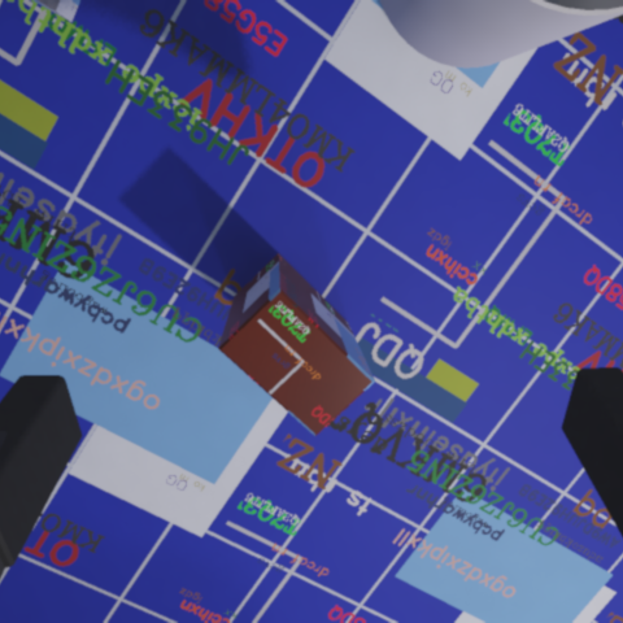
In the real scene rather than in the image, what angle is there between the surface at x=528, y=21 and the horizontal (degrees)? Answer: 88
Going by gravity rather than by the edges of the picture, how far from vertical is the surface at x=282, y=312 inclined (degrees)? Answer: 90
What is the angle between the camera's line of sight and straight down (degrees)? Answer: 15
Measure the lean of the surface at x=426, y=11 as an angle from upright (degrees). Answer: 2
